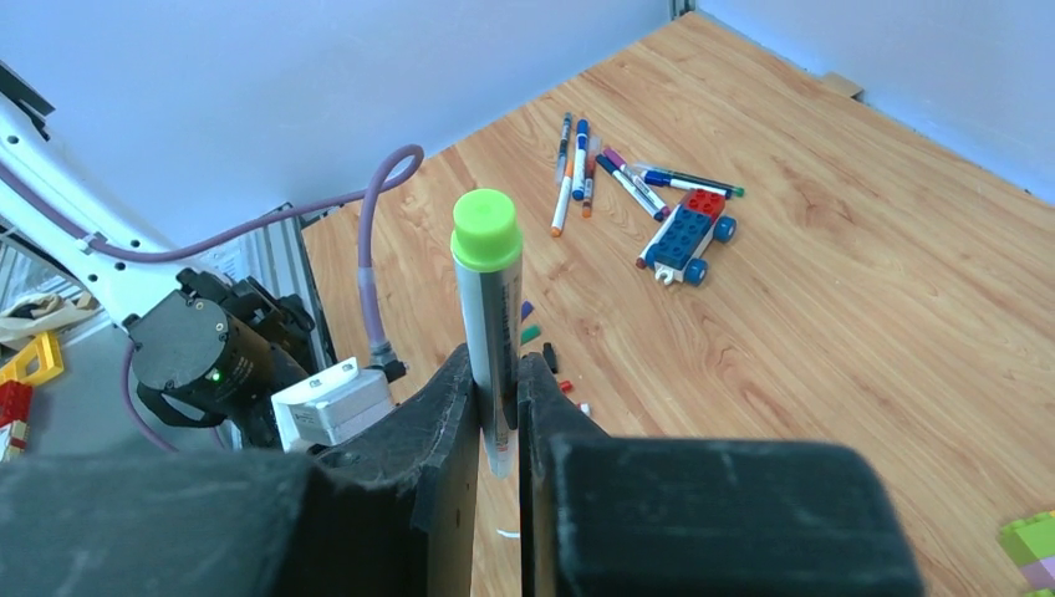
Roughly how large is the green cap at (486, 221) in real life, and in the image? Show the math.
True size ≈ 1.3 cm
Edges: (486, 189), (486, 271)
Apparent size = 271 − 189 = 82 px
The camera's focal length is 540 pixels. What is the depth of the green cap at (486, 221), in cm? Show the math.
Distance from the camera = focal length × true size / apparent size = 540 × 1.3 / 82 = 8.6 cm
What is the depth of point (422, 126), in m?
0.86
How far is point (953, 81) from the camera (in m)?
0.54
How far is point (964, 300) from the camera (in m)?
0.48
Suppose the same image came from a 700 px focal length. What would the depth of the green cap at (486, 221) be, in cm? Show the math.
Distance from the camera = focal length × true size / apparent size = 700 × 1.3 / 82 = 11.1 cm
